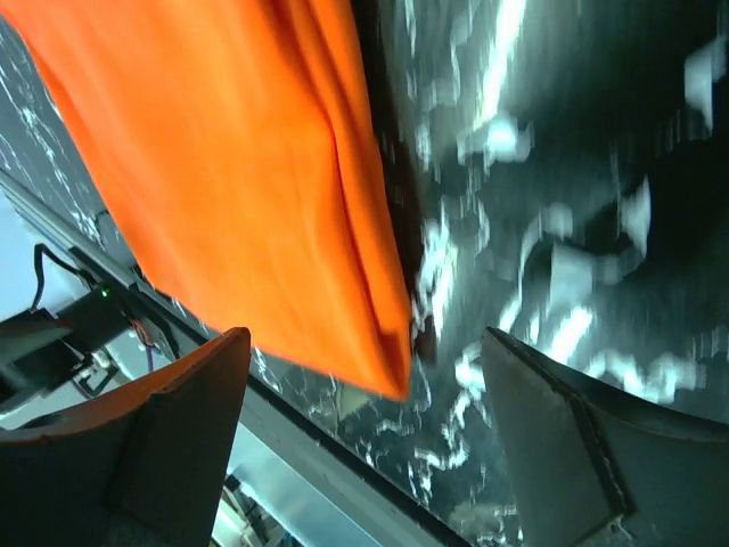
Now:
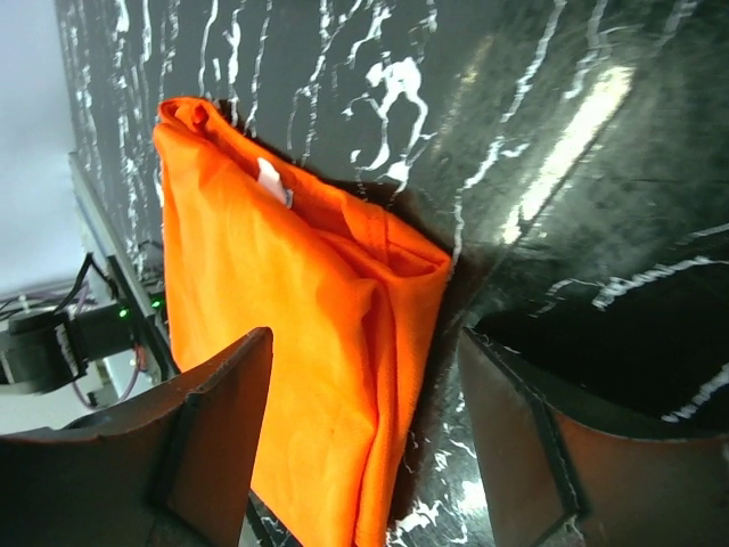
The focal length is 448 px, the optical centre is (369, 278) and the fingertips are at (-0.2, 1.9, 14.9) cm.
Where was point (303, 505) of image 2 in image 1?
[313, 321]
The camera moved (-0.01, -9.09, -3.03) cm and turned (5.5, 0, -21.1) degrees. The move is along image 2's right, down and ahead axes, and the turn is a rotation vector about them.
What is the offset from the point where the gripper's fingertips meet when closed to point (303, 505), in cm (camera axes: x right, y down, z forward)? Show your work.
Same point in image 1: (313, 321)
Lens distortion: small
Without the rotation = (313, 321) rotated by (-5.5, 0, 21.1) degrees = (293, 340)
Disparity in y = 340 - 505 = -165 px
Pixels from centre = 340 - 278 = 62 px
Depth = (focal length * move down - pixels from centre * move ahead) / disparity = (448 * (-9.09) - 62 * (-3.03)) / (-165) = (-4072.32 - (-187.86)) / (-165) = -3884.46 / (-165) = 23.5 cm
Right of the camera = (x - centre x) * depth / focal length = (303 - 369) * 23.5 / 448 = -3.5 cm
Down from the camera = (y - centre y) * depth / focal length = (505 - 278) * 23.5 / 448 = 11.9 cm
Offset = (right, down, depth) - fingertips = (-3.5, 11.9, 23.5) - (-0.2, 1.9, 14.9) = (-3.3, 10.0, 8.6) cm
Would the fingertips close on that exact spot? no
